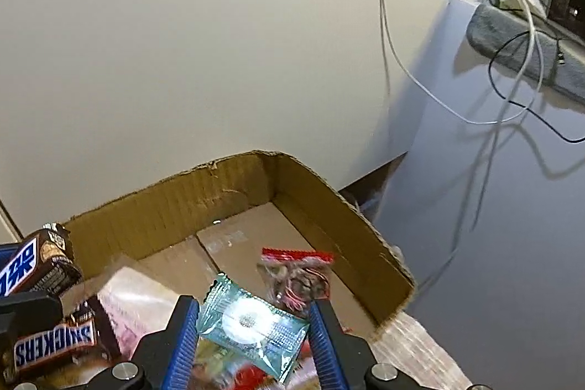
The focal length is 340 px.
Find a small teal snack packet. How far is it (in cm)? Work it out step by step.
Location: (240, 321)
Edge pixels: (237, 352), (266, 302)
Apparent span = sqrt((266 - 237)^2 + (352 - 302)^2) = 58 px
True span: about 2.1 cm
Distance from the camera = focal length * true span / apparent span = 340 * 2.1 / 58 = 12.3 cm
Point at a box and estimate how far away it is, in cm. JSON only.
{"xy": [203, 222], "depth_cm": 28.6}
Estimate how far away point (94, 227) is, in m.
0.234
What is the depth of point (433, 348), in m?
0.218
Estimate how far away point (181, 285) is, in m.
0.255
